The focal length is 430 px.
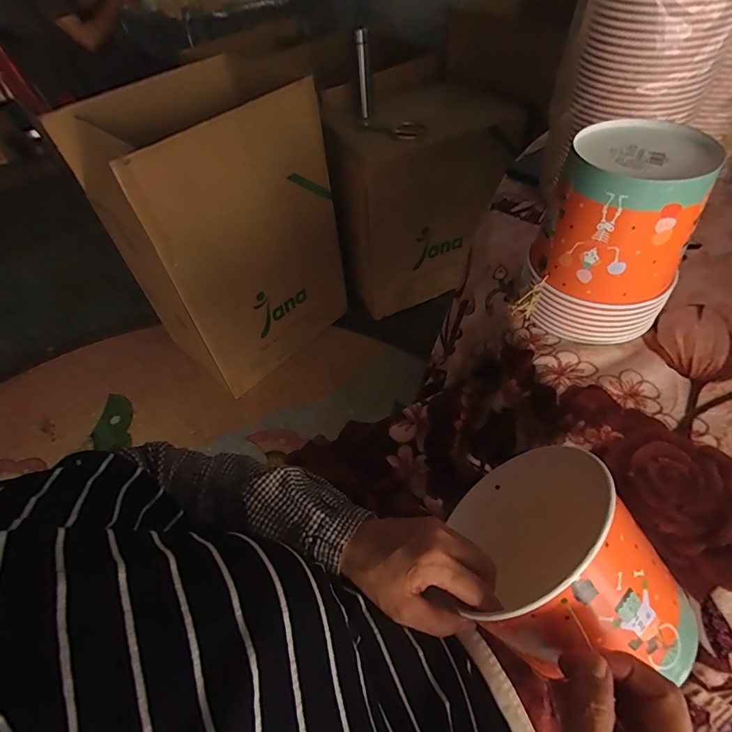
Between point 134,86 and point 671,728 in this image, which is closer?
point 671,728

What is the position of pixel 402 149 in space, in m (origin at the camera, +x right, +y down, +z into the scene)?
(0.105, -0.623, 1.231)

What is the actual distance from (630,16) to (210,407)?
134.1 centimetres

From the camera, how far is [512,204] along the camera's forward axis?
71.9cm

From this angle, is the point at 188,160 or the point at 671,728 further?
the point at 188,160

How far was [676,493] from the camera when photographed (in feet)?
1.260

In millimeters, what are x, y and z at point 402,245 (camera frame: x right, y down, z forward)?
(127, -419, 1481)

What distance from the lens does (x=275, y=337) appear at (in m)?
1.384

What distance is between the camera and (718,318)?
0.514 metres

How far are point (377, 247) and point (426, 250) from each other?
192 mm

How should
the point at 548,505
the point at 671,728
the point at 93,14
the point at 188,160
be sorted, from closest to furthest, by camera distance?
the point at 671,728
the point at 548,505
the point at 188,160
the point at 93,14

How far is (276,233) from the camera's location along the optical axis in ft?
4.026

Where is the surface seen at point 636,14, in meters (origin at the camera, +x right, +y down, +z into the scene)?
(0.299, -0.389, 0.473)

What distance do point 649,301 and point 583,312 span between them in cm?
6.5

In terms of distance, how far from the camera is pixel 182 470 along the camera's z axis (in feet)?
1.262

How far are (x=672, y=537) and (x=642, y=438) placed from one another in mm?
91

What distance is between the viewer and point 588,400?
0.456 m

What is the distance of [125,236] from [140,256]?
0.053 m

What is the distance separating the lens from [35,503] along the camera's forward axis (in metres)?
0.268

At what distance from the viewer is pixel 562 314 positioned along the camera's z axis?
0.501m

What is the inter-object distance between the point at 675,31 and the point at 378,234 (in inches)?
39.49

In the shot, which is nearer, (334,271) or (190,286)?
(190,286)

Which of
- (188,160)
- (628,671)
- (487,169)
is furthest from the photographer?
(487,169)
